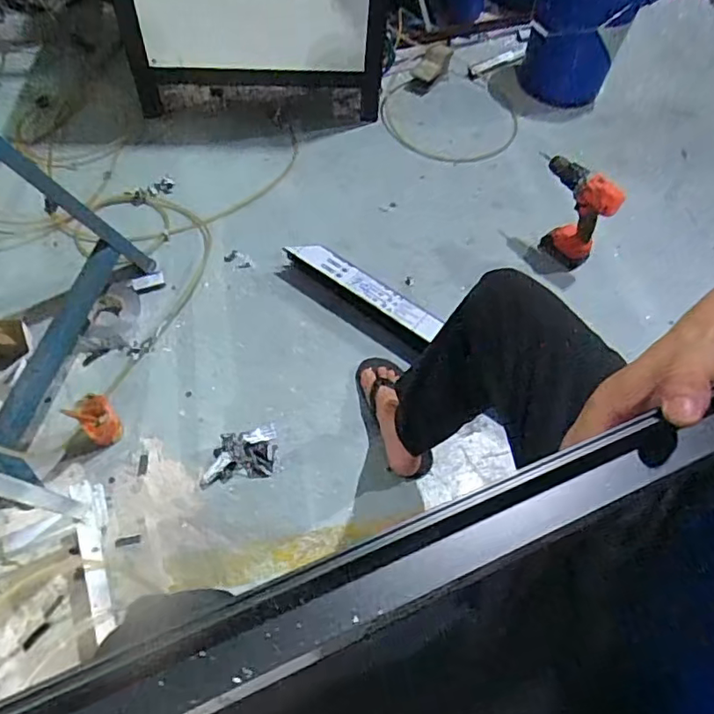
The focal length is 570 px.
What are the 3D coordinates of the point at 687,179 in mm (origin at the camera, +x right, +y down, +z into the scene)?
(953, -512, 1643)

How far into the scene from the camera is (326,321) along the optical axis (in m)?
1.31

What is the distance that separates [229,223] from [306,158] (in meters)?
0.33

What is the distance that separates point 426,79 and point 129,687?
1.96 metres

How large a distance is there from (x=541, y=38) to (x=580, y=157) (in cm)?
53.5

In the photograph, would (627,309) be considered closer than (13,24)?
Yes

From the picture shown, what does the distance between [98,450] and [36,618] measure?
30.0 cm

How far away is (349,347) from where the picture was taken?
126.5 cm

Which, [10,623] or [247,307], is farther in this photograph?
[247,307]

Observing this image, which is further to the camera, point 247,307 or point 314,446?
point 247,307

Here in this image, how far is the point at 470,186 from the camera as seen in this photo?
1624 mm

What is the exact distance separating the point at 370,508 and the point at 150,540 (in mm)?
403

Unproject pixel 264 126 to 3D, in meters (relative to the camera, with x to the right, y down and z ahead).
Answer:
(-0.276, -0.686, 1.692)

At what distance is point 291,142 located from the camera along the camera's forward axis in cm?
168.6

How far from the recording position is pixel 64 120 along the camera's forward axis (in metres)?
1.64

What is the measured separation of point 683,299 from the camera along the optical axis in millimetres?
1406

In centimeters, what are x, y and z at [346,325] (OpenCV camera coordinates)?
(-2.5, -7.1, 130.2)

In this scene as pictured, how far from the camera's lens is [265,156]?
1.65 metres

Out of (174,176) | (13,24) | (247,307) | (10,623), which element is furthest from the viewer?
(13,24)

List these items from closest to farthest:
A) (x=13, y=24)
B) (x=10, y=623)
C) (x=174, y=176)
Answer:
(x=10, y=623)
(x=174, y=176)
(x=13, y=24)

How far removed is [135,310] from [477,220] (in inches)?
35.38

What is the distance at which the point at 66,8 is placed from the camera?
187.1 centimetres

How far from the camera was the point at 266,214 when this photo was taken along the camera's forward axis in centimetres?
146.0
